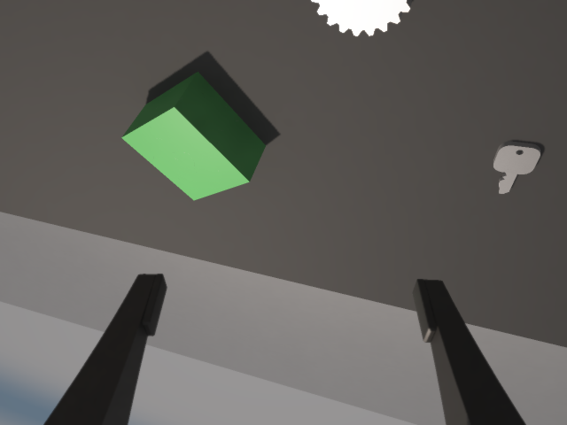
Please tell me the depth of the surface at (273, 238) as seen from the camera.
42.6 centimeters
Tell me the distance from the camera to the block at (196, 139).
28.4 centimeters
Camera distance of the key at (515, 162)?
26.5 centimeters
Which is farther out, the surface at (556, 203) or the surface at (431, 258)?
the surface at (431, 258)
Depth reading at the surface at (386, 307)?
244.0 centimeters
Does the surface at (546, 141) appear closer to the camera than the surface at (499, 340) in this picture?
yes
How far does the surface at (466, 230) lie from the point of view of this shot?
33.3 centimeters
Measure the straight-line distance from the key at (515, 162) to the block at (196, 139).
19.9 centimeters
